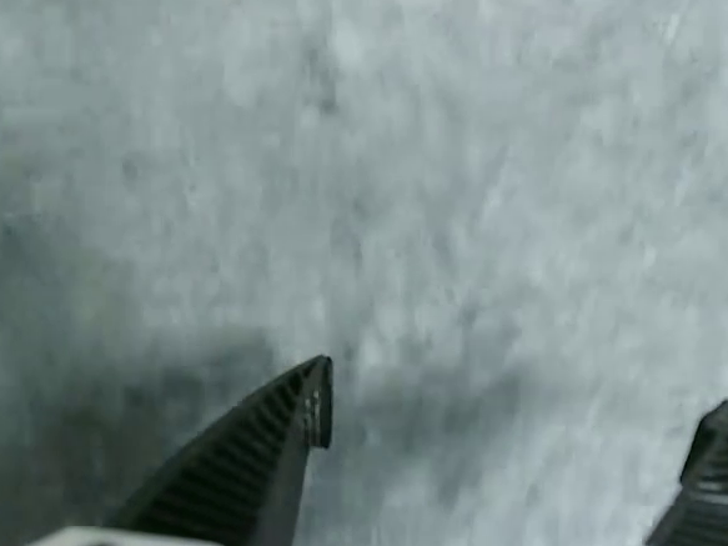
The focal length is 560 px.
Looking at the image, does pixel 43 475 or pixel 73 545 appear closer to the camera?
pixel 73 545

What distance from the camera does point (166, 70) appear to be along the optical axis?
0.559 ft

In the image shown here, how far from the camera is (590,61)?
174mm

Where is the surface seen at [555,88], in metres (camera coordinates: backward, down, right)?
(-0.171, -0.057, 0.058)

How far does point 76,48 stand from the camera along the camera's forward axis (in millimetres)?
173

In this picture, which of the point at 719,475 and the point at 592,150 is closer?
the point at 719,475

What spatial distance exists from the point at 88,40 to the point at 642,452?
0.196 meters

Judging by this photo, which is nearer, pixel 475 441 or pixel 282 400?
pixel 282 400

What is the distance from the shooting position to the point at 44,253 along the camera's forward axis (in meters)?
0.154

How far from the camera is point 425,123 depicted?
167 mm

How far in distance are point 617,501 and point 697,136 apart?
10.8cm

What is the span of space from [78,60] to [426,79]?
4.14 inches

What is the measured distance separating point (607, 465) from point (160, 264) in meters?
0.127

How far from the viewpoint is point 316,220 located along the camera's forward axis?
6.22 inches

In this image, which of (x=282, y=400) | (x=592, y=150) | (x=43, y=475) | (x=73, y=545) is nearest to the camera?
(x=73, y=545)

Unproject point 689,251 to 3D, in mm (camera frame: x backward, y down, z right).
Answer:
(-156, -6, 91)

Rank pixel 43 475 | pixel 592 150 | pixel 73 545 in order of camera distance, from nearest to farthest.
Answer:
pixel 73 545 < pixel 43 475 < pixel 592 150

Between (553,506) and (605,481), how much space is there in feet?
0.047

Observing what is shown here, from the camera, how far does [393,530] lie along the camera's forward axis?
0.448 ft

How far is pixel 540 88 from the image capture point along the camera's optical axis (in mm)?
171

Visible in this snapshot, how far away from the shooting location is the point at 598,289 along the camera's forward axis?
15.3 cm

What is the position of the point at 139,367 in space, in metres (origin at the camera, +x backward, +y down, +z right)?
(-0.147, 0.024, -0.058)

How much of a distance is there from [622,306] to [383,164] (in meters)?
0.077
